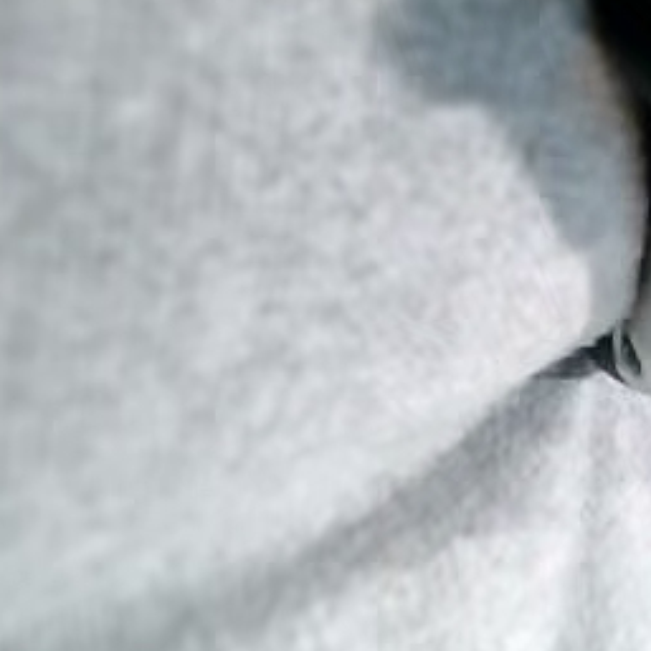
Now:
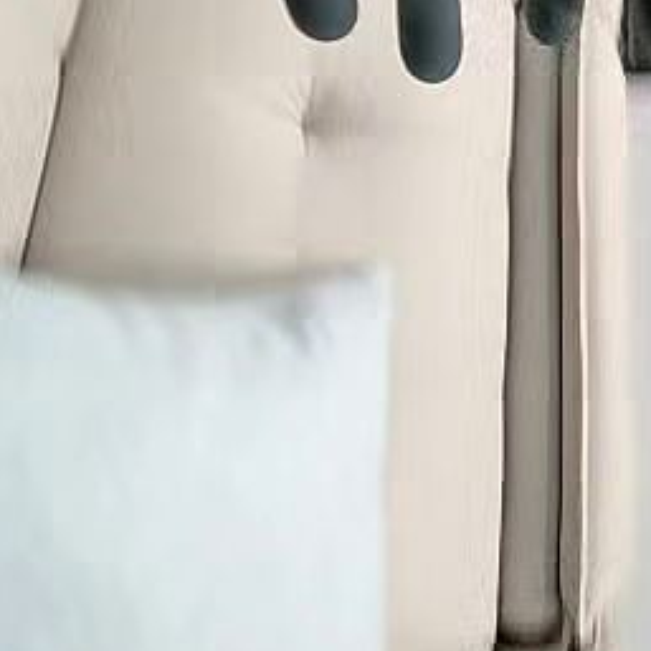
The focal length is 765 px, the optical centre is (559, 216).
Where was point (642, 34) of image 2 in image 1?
on the gripper
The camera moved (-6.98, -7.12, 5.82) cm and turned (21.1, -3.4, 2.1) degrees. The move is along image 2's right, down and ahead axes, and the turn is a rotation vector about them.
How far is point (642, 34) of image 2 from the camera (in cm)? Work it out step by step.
Match in image 1: it moves with the camera, so can't triangulate
Depth by eye ≈ 6.5 cm
